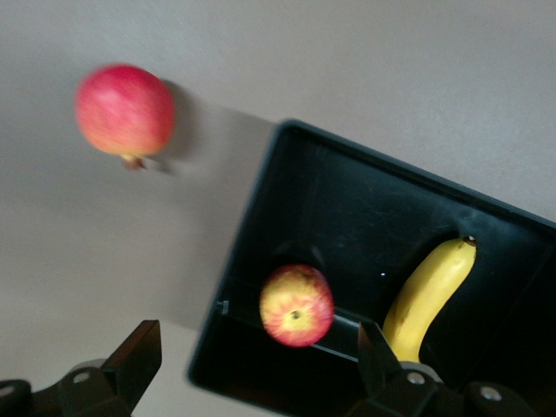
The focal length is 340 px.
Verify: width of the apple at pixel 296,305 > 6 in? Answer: no
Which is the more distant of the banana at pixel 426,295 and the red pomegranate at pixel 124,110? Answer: The banana is farther.
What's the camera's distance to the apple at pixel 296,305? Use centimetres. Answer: Depth: 30.2 cm.
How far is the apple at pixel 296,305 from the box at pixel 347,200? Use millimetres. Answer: About 115 mm apart.
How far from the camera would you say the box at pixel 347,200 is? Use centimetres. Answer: It's about 33.7 cm away.
